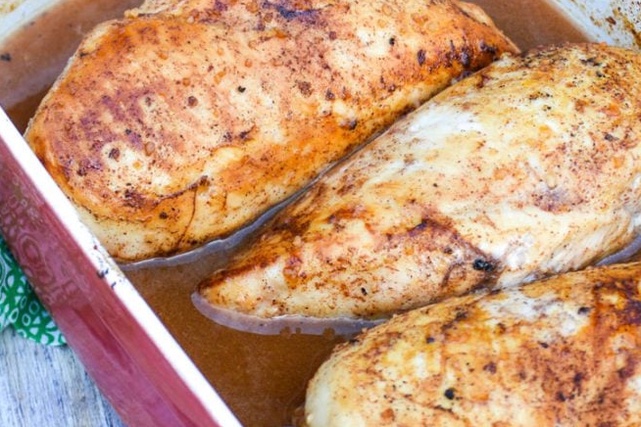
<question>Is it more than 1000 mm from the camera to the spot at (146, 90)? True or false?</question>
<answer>False.</answer>
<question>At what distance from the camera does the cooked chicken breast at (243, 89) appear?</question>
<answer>609 mm.</answer>
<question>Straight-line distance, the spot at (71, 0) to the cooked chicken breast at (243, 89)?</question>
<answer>111 mm.</answer>
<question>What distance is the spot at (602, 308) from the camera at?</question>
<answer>569 mm.</answer>
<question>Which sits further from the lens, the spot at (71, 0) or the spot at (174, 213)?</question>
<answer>The spot at (71, 0).</answer>
